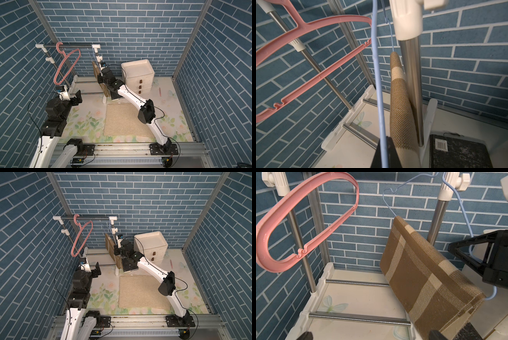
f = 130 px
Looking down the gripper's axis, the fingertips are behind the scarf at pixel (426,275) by 20 cm.
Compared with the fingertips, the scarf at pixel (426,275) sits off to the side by 13 cm right.
